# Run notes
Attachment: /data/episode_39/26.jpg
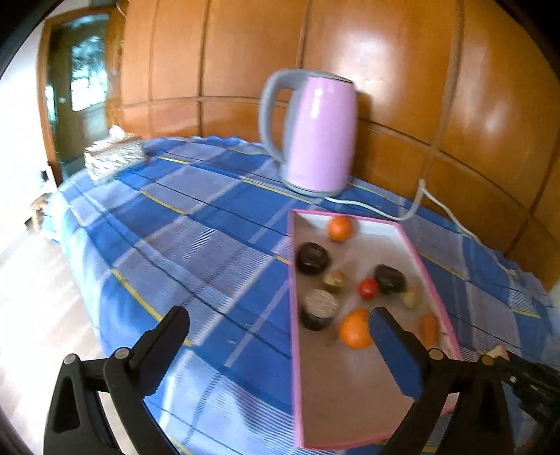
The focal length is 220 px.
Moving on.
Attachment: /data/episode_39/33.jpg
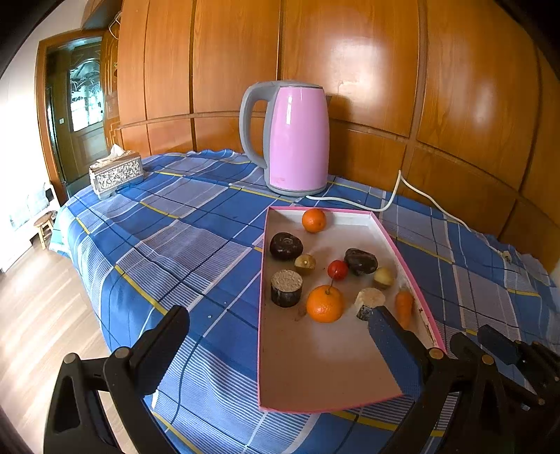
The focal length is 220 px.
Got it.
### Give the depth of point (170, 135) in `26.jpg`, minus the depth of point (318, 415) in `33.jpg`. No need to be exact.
64 centimetres

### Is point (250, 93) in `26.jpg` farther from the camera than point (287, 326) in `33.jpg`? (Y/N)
Y

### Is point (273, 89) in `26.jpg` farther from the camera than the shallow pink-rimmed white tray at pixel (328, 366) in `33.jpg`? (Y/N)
Y

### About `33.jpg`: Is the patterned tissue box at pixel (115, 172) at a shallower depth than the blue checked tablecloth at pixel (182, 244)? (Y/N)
N

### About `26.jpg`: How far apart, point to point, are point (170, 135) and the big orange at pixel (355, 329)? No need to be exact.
about 99 centimetres

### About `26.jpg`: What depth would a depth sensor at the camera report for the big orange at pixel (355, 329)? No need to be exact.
about 18 centimetres

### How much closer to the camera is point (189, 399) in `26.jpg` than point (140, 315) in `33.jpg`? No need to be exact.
7 centimetres

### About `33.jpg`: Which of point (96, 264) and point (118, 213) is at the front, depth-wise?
point (96, 264)

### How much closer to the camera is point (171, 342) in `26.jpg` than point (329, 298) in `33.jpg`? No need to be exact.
12 centimetres

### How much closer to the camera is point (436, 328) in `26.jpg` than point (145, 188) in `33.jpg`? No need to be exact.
32 centimetres

